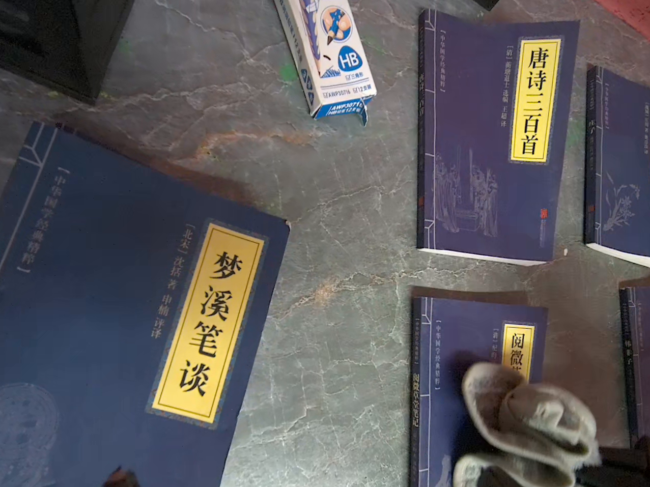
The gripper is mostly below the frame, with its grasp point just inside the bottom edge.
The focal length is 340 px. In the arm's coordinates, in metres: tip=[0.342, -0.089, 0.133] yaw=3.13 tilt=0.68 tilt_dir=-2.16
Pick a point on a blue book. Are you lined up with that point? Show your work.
Blue book: pixel (91, 363)
Spot straight below the gripper: (242, 414)
Offset right in the picture ≈ -0.068 m
Offset up in the picture ≈ 0.025 m
Picture right, in the arm's axes = (cos(yaw), sin(yaw)) = (cos(3.13), sin(3.13)) = (-1.000, 0.012)
Picture up, in the arm's axes = (-sin(yaw), cos(yaw)) = (-0.012, -1.000)
Move = offset right × picture right + offset up × picture up = -0.068 × (-1.000, 0.012) + 0.025 × (-0.012, -1.000) = (0.068, -0.026) m
Target = tip + move = (0.342, -0.089) + (0.068, -0.026) = (0.410, -0.115) m
Length of the move = √(0.068² + (-0.026)²) = 0.073 m
Lined up (within 0.02 m)? 0.073 ≥ 0.02, so no
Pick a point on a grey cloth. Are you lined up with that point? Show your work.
Grey cloth: pixel (533, 420)
Spot straight below the gripper: (242, 414)
Offset right in the picture ≈ 0.199 m
Offset up in the picture ≈ -0.021 m
Picture right, in the arm's axes = (cos(yaw), sin(yaw)) = (cos(3.13), sin(3.13)) = (-1.000, 0.012)
Picture up, in the arm's axes = (-sin(yaw), cos(yaw)) = (-0.012, -1.000)
Move = offset right × picture right + offset up × picture up = 0.199 × (-1.000, 0.012) + (-0.021) × (-0.012, -1.000) = (-0.199, 0.023) m
Target = tip + move = (0.342, -0.089) + (-0.199, 0.023) = (0.143, -0.066) m
Length of the move = √((-0.199)² + 0.023²) = 0.200 m
Lined up (within 0.02 m)? 0.200 ≥ 0.02, so no
